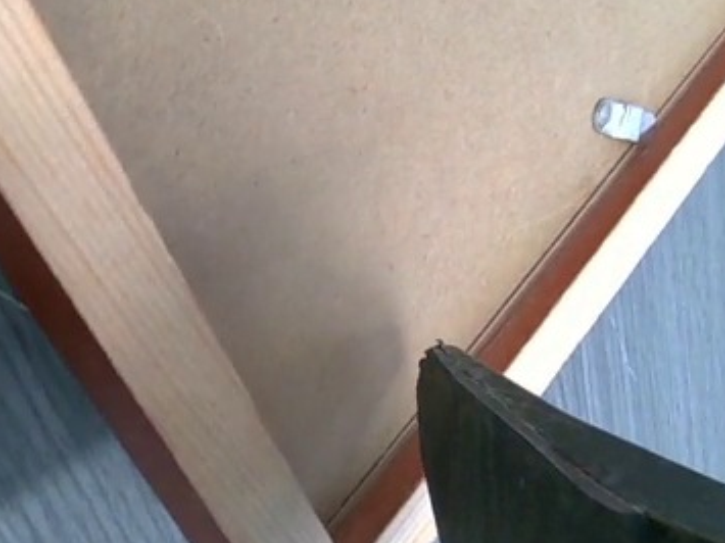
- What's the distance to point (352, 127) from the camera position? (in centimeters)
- 16.3 cm
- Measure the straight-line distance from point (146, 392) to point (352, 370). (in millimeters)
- 59 mm
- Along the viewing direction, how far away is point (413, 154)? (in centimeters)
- 17.6 cm
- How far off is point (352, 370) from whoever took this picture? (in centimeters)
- 16.6 cm
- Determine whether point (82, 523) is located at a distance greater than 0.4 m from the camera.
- Nope
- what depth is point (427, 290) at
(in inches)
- 7.1 in
